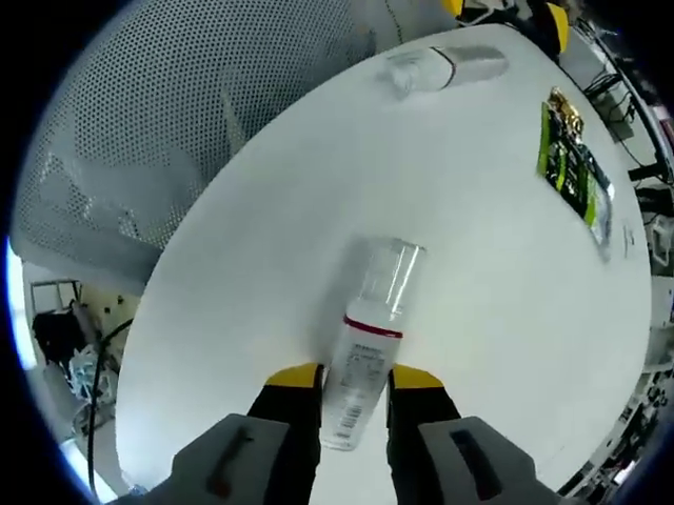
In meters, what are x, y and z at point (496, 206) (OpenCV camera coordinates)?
(0.093, -0.037, 0.118)

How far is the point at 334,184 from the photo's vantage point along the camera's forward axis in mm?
117

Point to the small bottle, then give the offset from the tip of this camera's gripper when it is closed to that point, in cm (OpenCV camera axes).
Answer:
(363, 347), offset (-0.5, -1.7, -3.0)

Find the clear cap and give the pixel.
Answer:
(390,276)

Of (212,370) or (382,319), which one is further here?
(212,370)

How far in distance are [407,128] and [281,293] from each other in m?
0.124

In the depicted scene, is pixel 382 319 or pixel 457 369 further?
pixel 457 369

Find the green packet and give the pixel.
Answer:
[574, 168]

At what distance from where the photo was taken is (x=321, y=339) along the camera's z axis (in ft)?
0.393

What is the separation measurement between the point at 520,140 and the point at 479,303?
0.133 metres

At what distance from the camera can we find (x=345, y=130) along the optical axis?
0.116m

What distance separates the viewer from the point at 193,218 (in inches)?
4.62

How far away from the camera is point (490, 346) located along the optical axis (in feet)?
0.396

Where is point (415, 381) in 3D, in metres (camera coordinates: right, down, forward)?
(0.028, 0.052, 0.085)

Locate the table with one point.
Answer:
(253, 274)

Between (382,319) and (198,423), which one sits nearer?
(382,319)

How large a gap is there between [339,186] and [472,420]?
12.3cm

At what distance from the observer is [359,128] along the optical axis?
11.6 cm

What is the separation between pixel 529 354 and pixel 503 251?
0.288 feet

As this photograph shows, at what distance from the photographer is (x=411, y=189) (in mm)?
118

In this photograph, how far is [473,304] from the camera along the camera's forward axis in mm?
120
